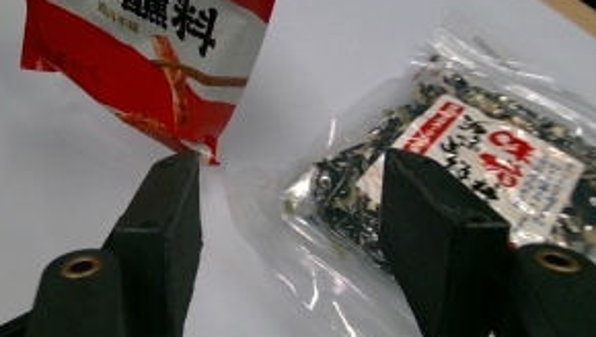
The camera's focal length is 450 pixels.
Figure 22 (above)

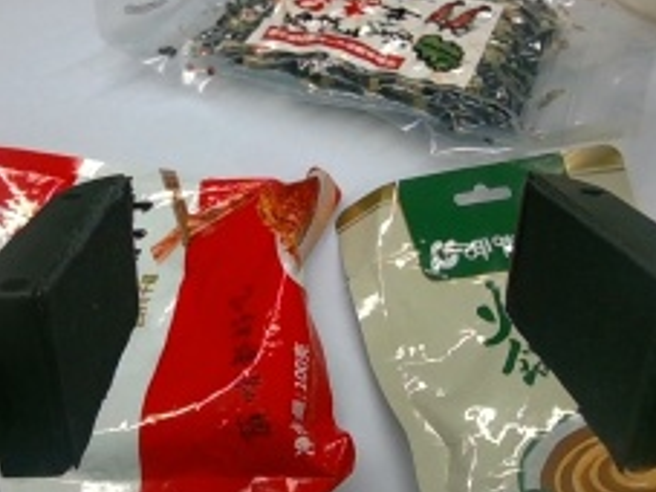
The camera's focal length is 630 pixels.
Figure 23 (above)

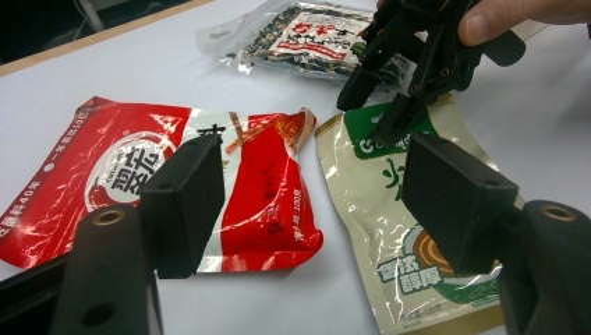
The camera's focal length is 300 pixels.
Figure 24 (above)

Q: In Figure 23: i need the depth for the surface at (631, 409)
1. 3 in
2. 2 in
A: 1
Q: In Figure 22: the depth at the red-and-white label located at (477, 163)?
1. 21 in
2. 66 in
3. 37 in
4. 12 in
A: 4
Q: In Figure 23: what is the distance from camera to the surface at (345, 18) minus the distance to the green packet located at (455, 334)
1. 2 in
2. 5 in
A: 2
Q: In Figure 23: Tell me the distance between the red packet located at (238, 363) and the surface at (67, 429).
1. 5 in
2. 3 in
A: 1
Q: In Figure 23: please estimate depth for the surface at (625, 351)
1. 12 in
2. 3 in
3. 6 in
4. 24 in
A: 2
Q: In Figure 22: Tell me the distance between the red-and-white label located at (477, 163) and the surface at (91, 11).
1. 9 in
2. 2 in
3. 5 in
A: 1
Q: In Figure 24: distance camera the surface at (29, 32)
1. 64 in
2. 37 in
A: 1
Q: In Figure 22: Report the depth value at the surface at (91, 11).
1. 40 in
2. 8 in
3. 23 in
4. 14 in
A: 2
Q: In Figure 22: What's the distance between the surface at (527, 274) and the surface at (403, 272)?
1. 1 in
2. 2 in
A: 1
